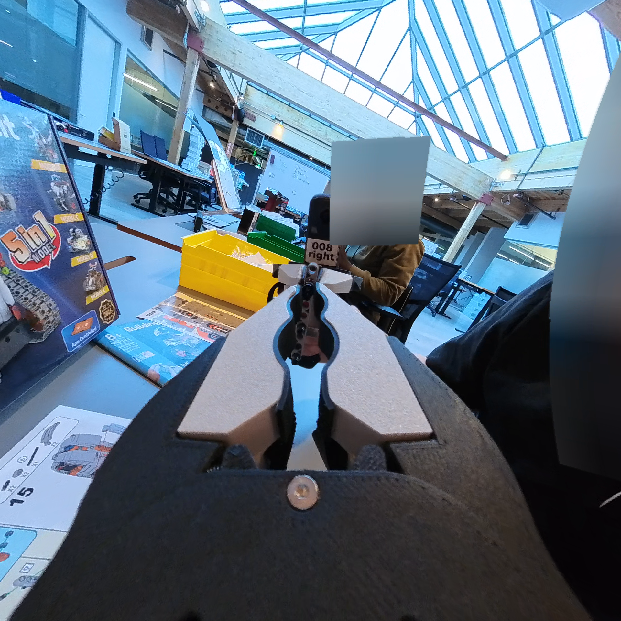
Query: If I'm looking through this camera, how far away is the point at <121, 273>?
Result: ~50.3 centimetres.
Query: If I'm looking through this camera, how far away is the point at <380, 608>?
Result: ~3.8 centimetres.
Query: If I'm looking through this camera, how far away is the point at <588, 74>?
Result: ~386.6 centimetres.
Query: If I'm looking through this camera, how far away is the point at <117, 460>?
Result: ~5.9 centimetres.
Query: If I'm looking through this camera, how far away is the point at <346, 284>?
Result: ~21.1 centimetres.
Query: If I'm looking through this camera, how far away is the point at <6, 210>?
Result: ~20.7 centimetres.
